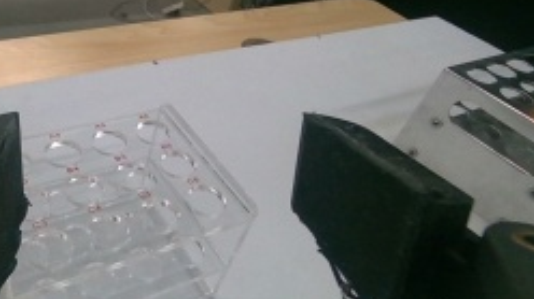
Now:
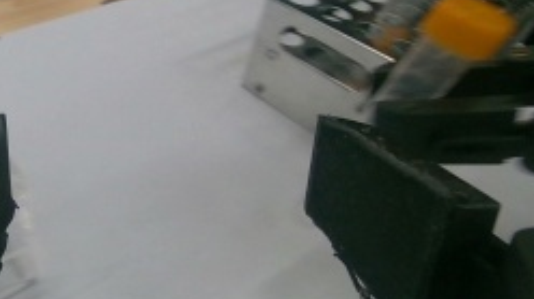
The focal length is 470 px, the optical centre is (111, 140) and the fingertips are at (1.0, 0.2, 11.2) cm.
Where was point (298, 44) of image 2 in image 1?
[457, 115]
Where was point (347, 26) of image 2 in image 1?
[529, 109]
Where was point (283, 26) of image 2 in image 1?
[455, 99]
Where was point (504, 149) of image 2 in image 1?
out of view
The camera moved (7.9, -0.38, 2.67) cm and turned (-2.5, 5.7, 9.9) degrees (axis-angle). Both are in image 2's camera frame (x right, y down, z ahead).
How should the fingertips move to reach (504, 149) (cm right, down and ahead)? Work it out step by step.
Same point in image 1: out of view, so can't triangulate
Depth by eye ≈ 14.5 cm
Right of the camera ≈ 12.3 cm
Down from the camera ≈ 0.3 cm
From the fingertips = (right, down, depth) - fingertips = (12.3, 0.3, 14.5) - (1.0, 0.2, 11.2) = (11.3, 0.1, 3.3) cm
Between the fingers? no
